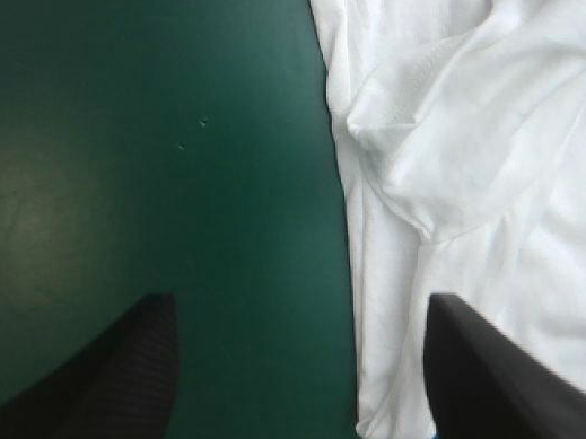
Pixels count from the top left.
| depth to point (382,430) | 26 centimetres |
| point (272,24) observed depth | 22 centimetres |
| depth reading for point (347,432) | 27 centimetres |
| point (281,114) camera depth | 23 centimetres |
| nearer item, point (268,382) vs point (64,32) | point (64,32) |
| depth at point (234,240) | 25 centimetres |
